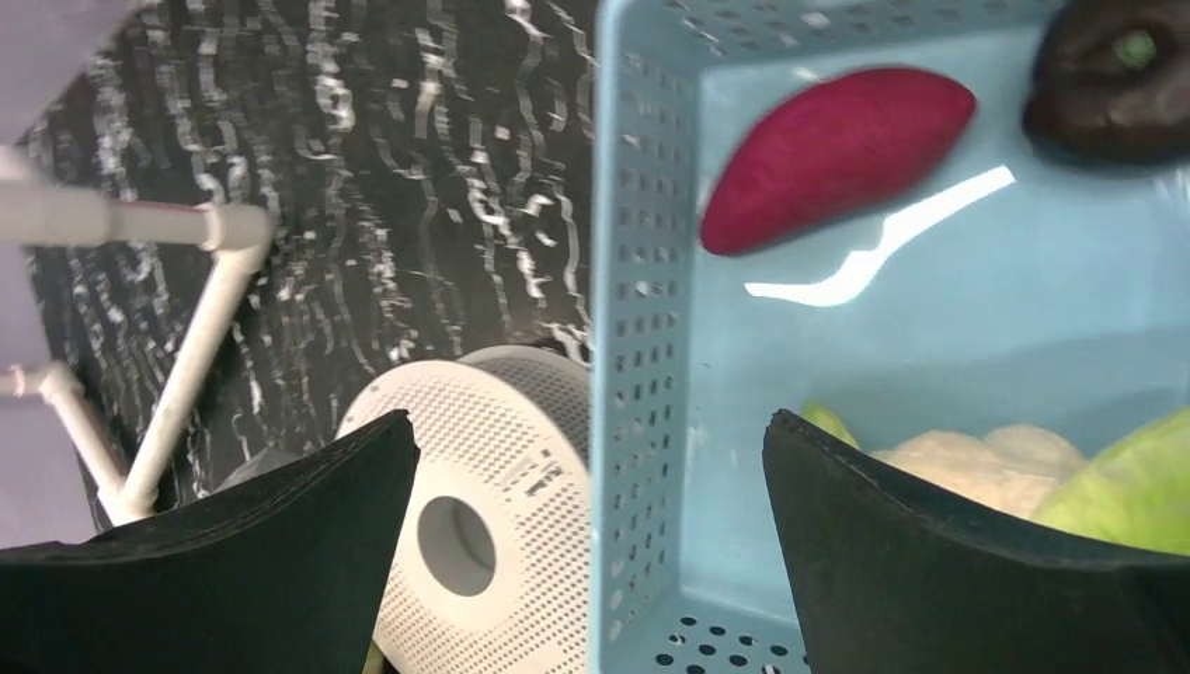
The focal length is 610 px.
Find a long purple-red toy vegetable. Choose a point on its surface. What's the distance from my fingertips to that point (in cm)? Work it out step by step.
Where the fingertips would meet: pixel (588, 421), depth ≈ 14.9 cm
Long purple-red toy vegetable: pixel (834, 156), depth ≈ 22.2 cm
Ahead = object depth − fingertip depth = 22.2 − 14.9 = 7.3 cm
Right of the fingertips ≈ 8.9 cm
Down from the fingertips ≈ -8.7 cm
Straight-line distance = √(ahead² + right² + down²) = √(7.3² + 8.9² + (-8.7)²) = 14.4 cm
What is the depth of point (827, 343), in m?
0.273
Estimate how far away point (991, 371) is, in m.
0.244
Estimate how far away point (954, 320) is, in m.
0.248
